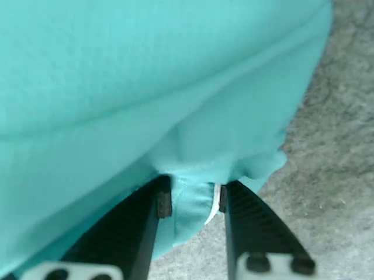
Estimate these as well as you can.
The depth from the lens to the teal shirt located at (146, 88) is 9 cm.
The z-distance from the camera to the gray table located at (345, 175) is 14 cm.
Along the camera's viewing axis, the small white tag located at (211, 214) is 14 cm out.
